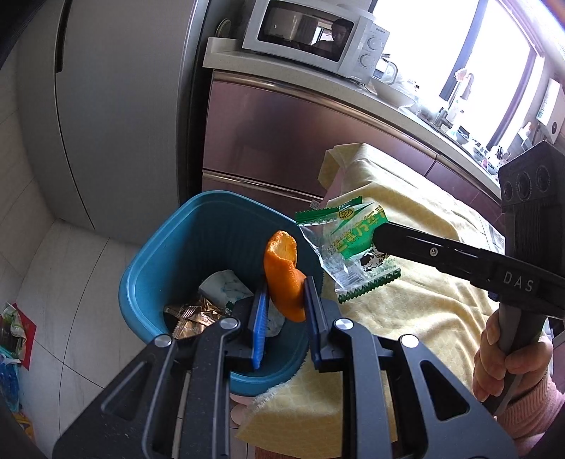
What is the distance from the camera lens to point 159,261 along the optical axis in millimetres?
216

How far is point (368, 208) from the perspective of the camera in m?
0.138

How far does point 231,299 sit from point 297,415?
0.709ft

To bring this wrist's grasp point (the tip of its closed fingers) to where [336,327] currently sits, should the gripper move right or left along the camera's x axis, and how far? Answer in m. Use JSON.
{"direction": "right", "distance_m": 0.020}

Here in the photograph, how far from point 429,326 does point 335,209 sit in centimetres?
14.3

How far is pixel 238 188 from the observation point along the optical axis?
70.4 centimetres

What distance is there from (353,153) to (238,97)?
12.94 inches

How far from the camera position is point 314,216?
6.36 inches

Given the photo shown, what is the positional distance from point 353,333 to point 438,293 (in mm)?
183

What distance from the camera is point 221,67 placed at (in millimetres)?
410

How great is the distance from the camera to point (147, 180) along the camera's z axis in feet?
1.850

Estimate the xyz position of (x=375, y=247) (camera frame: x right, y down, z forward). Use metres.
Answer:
(0.057, 0.012, 0.128)

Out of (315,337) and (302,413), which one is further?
(302,413)

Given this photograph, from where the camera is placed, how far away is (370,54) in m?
0.507

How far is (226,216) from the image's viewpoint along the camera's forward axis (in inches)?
10.93

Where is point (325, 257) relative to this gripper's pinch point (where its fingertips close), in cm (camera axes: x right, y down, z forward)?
(2.8, -1.5, 1.4)

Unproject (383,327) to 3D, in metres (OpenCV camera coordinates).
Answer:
(0.078, 0.078, 0.147)

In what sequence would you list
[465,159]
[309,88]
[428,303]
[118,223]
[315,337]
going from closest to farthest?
[315,337] → [428,303] → [309,88] → [465,159] → [118,223]

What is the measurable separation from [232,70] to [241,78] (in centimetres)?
3.3

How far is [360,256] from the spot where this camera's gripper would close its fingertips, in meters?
0.052

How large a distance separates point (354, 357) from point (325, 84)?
0.559 meters

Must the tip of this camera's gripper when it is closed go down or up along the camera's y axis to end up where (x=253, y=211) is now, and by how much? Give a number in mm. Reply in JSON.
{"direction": "up", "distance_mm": 56}

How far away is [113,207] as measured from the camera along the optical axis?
64.4 cm

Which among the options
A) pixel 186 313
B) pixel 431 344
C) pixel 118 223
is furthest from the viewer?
pixel 118 223

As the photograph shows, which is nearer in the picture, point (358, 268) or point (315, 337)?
point (315, 337)

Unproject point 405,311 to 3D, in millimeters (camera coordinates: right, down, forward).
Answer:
(107, 74, 162)
